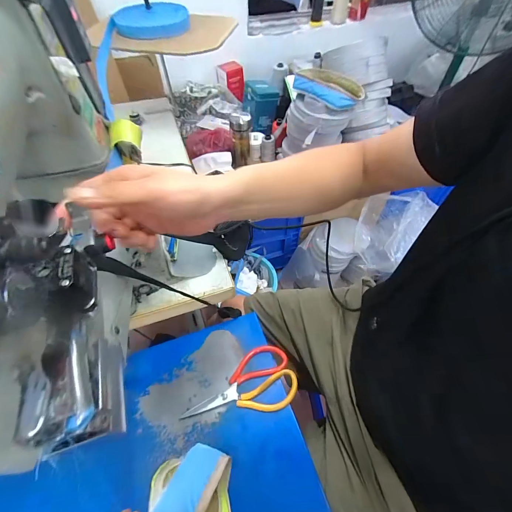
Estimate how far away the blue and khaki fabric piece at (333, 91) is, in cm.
88.5
